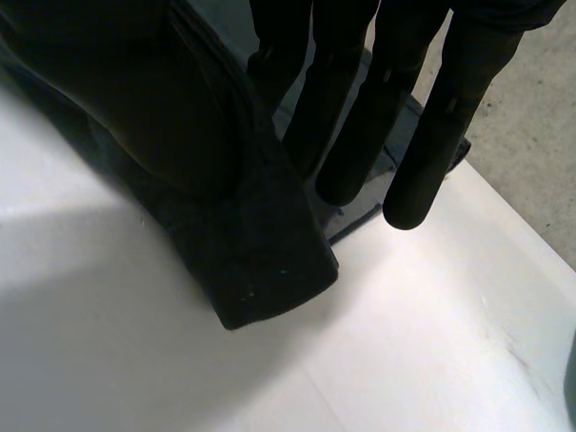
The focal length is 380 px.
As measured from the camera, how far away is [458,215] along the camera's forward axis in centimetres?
42.6

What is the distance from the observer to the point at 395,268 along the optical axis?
0.299 m

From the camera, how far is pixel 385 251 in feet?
0.997

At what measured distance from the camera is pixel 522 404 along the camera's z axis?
10.96 inches

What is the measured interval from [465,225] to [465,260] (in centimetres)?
6.7

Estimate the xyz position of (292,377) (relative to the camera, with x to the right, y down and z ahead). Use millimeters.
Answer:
(3, 84, 195)

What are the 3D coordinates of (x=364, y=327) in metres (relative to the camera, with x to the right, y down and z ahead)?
(0.049, 0.073, 0.243)

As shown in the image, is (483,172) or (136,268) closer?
(136,268)

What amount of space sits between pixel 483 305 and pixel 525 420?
3.54 inches

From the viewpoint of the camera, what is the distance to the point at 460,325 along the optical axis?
294 millimetres

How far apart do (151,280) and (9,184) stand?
0.263ft

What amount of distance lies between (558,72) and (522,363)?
410 mm

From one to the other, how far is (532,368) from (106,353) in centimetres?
32.9

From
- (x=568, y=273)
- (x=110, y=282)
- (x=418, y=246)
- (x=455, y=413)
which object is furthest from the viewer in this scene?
(x=568, y=273)

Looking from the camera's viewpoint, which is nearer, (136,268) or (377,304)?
(136,268)

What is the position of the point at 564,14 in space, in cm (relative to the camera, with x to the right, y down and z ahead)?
(36.4, -26.6, 49.0)

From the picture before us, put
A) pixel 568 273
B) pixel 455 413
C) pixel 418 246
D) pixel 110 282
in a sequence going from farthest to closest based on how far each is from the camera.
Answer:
pixel 568 273
pixel 418 246
pixel 455 413
pixel 110 282

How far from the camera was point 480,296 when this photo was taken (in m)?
0.333

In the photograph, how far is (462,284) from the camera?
0.331 meters

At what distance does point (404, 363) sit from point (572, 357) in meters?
0.233

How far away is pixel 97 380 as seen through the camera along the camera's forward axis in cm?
15.1

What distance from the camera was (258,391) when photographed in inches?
7.13

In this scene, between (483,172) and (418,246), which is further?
(483,172)
